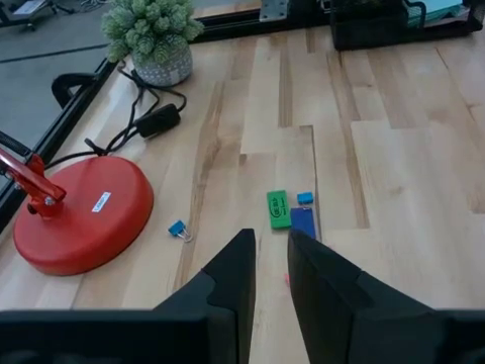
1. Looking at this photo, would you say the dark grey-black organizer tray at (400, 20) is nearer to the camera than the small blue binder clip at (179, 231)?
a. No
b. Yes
a
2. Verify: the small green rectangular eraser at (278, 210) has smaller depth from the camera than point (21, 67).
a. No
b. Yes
b
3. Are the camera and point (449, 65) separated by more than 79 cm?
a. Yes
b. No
b
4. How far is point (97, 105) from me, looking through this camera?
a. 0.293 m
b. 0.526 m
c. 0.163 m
b
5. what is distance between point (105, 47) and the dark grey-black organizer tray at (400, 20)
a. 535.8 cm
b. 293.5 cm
b
